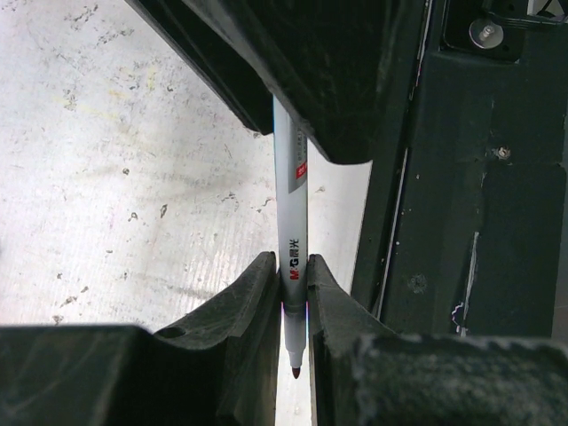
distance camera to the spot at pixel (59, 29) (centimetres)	34
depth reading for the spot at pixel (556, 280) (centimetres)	29
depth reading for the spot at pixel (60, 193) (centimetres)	31
